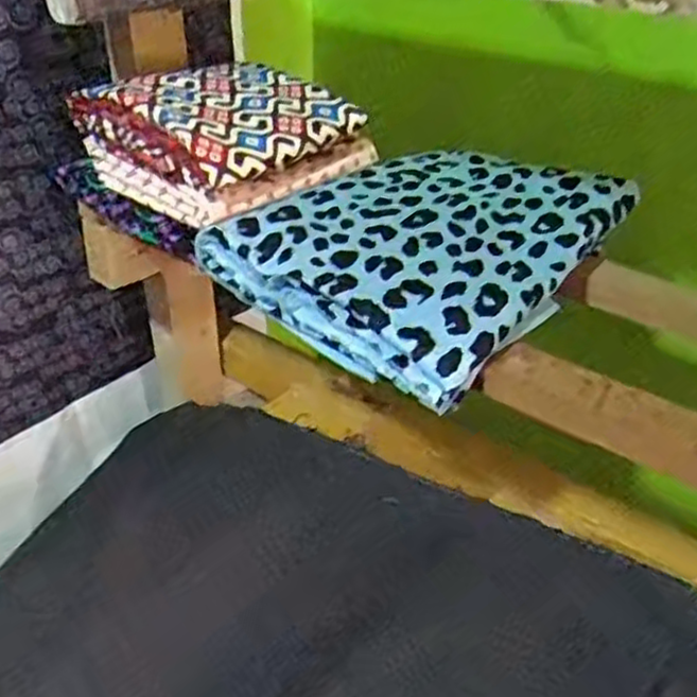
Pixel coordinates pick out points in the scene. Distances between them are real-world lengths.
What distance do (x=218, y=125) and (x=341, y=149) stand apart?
0.11 metres

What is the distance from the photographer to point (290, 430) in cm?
72.5

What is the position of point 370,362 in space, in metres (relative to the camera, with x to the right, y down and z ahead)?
(0.013, 0.008, 0.462)

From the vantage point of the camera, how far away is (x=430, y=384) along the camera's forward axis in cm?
44.8

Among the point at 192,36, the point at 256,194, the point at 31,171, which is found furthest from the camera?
the point at 192,36

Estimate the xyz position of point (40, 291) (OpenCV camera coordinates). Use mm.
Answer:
(-291, -54, 751)

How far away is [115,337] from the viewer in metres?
0.84

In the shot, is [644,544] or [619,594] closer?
[619,594]

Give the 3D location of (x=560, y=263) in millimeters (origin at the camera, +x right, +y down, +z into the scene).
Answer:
(140, -56, 524)

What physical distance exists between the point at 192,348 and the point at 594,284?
0.43m

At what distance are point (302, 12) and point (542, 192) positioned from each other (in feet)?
1.39

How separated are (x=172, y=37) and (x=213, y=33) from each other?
6.30 inches

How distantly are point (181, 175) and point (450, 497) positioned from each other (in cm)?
32.7

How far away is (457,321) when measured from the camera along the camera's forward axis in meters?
0.47

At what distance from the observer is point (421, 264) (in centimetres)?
50.4

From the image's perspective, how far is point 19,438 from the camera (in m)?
0.79

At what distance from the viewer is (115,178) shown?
1.962ft

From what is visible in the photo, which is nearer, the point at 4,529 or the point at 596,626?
the point at 596,626

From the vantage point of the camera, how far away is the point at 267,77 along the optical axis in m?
0.64

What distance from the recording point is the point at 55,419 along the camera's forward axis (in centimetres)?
82.1

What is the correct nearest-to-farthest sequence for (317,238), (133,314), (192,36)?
1. (317,238)
2. (192,36)
3. (133,314)
